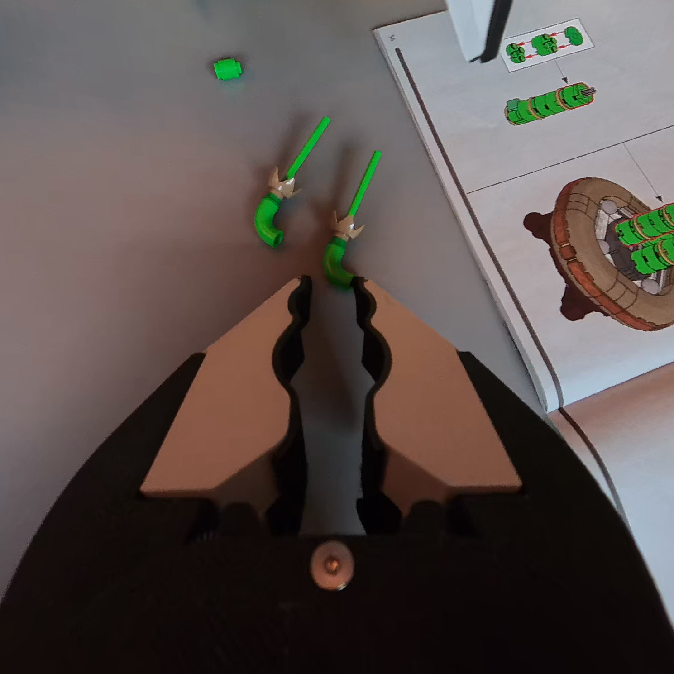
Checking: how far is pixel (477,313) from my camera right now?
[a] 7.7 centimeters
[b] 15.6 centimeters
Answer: [b]
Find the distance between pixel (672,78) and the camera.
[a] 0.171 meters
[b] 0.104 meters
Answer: [a]
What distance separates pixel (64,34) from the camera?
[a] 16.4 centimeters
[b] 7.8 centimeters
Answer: [a]
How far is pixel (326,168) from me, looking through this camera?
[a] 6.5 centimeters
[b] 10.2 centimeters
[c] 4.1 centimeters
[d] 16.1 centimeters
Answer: [d]
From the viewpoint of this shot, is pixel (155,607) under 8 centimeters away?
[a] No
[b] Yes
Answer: [b]
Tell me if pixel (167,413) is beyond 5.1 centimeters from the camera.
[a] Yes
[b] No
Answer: [a]
